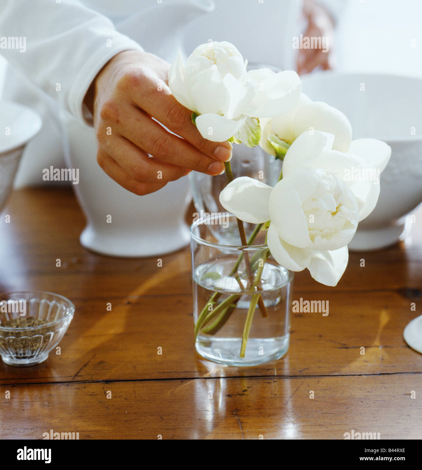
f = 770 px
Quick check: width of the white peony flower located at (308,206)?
4.2 inches
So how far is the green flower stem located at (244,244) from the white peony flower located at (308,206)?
4.4 inches
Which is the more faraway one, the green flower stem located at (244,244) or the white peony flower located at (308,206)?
the green flower stem
